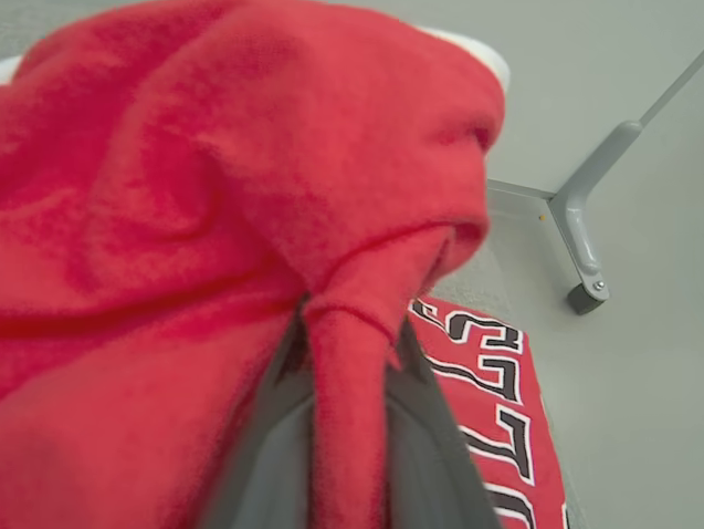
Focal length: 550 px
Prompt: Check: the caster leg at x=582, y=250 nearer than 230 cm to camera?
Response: yes

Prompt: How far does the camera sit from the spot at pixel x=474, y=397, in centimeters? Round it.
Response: 22 cm

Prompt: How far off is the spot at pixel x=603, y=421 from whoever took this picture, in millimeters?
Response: 797 mm

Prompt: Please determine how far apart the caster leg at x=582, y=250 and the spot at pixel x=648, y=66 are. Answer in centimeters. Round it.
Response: 30 cm

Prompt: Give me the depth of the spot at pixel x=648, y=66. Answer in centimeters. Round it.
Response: 79 cm

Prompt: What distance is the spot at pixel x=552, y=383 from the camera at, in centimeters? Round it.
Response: 85 cm

